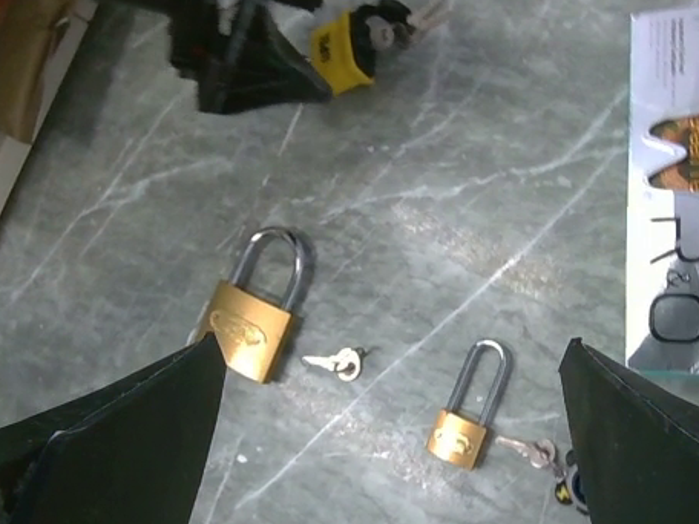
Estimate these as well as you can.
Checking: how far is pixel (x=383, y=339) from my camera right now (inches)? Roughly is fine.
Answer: 15 in
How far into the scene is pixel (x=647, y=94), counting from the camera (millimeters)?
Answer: 293 mm
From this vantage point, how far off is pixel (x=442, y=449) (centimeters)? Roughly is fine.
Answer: 34 cm
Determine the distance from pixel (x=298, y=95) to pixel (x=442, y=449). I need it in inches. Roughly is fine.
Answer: 9 in
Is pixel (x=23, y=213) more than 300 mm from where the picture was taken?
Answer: yep
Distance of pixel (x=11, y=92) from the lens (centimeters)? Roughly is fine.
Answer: 51 cm
